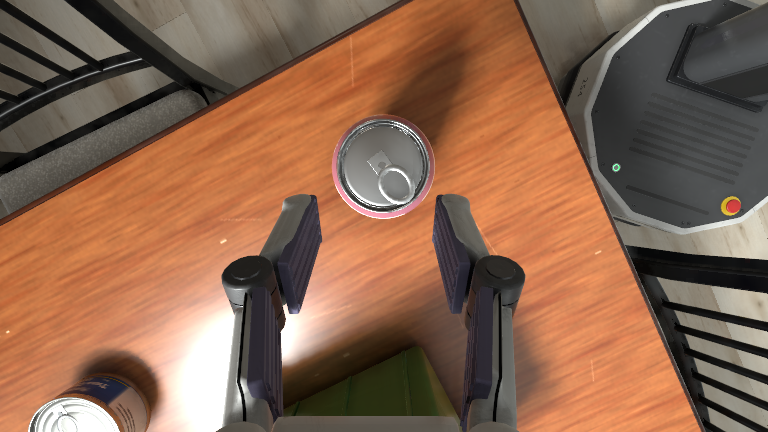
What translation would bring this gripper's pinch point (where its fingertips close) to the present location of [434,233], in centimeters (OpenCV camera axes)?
(2.6, 0.0, 1.1)

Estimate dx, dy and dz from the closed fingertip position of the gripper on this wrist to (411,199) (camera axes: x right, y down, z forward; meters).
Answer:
(0.020, -0.018, 0.064)

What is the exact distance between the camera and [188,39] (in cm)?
101.5

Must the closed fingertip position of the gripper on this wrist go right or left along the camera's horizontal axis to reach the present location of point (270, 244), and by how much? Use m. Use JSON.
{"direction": "left", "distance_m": 0.035}

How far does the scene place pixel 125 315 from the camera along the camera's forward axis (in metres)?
0.327

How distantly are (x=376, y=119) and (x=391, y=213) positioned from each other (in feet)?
0.186

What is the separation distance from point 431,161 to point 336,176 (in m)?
0.059

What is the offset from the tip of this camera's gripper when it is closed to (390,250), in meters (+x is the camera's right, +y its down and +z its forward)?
(0.009, 0.025, 0.183)

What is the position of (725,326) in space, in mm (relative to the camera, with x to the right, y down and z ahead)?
(1155, 374, 1125)

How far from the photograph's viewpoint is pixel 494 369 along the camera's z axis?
0.245ft

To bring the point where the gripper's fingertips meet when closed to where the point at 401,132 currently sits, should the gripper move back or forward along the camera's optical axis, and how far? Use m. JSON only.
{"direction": "forward", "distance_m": 0.060}

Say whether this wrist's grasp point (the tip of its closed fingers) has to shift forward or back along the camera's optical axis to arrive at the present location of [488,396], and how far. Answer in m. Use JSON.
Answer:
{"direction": "back", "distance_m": 0.062}

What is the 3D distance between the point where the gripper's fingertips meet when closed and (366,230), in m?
0.181

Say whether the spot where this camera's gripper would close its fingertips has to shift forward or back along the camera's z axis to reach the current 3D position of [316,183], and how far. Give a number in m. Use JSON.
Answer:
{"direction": "forward", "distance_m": 0.175}

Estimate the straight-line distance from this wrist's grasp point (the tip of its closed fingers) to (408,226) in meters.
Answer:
0.182

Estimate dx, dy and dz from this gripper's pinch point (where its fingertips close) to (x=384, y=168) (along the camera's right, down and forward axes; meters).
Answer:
(0.003, -0.036, 0.061)

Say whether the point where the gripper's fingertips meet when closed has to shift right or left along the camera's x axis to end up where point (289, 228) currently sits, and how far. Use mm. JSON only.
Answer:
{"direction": "left", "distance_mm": 30}

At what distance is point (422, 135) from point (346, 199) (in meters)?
0.062

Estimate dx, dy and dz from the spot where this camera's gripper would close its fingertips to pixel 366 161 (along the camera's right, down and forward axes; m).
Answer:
(-0.007, -0.040, 0.062)

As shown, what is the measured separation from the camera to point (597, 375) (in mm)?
334
